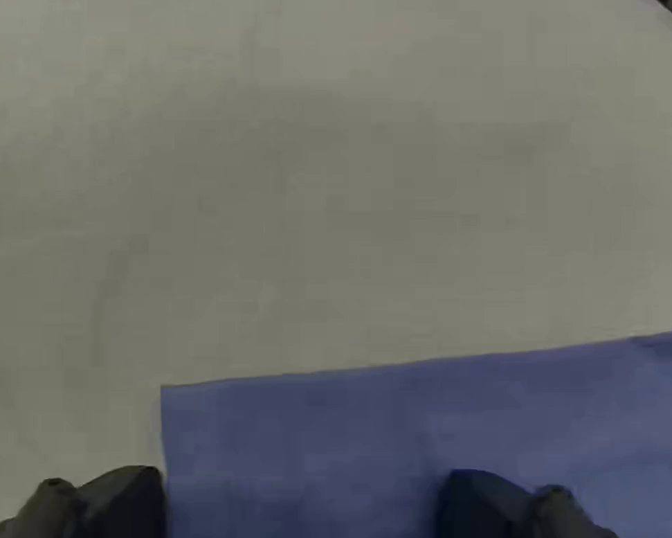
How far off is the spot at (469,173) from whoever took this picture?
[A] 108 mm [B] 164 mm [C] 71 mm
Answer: B
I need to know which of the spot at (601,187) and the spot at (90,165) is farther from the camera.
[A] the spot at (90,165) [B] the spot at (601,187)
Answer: B
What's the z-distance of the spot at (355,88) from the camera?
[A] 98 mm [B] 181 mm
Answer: B
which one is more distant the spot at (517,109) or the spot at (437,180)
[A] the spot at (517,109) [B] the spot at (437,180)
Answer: A
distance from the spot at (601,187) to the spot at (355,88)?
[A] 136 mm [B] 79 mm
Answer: A
